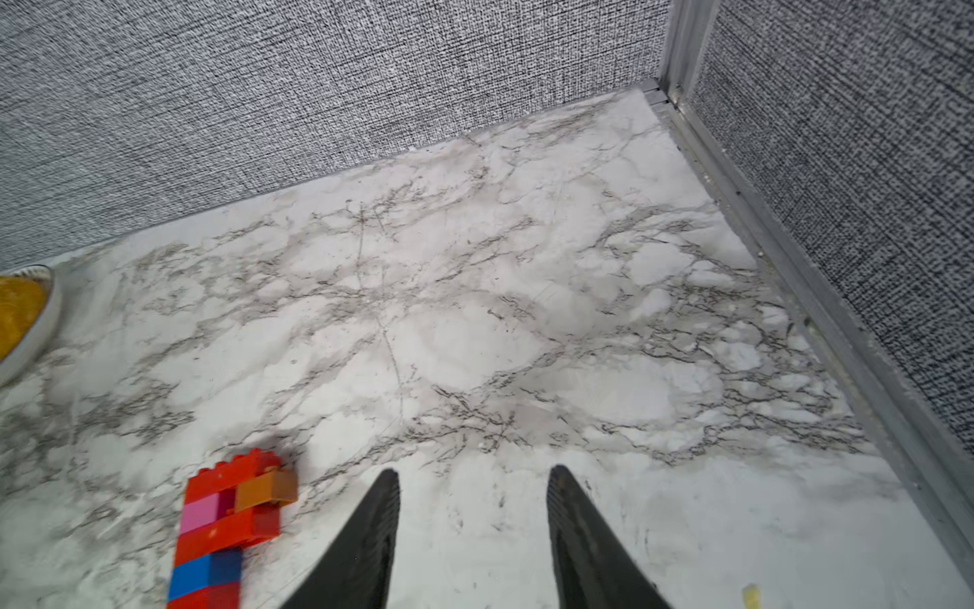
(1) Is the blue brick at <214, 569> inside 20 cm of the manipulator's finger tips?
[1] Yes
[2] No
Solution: [2] No
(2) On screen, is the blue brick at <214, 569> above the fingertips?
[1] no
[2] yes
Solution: [1] no
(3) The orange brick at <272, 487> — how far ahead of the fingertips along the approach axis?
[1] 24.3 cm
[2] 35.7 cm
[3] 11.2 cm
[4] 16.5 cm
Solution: [3] 11.2 cm
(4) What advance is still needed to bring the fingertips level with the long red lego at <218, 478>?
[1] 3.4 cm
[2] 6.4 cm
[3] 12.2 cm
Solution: [3] 12.2 cm
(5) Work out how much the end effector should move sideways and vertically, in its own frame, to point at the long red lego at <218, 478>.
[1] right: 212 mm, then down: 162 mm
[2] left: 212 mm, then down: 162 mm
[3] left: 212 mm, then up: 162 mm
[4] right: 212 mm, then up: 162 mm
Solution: [2] left: 212 mm, then down: 162 mm
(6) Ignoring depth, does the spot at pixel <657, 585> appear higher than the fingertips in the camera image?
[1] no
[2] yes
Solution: [1] no
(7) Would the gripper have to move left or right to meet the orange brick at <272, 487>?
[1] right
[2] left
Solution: [2] left
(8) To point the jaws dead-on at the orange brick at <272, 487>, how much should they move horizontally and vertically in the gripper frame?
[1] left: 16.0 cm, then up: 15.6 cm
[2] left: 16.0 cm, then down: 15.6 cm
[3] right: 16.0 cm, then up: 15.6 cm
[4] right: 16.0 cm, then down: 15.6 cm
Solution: [2] left: 16.0 cm, then down: 15.6 cm
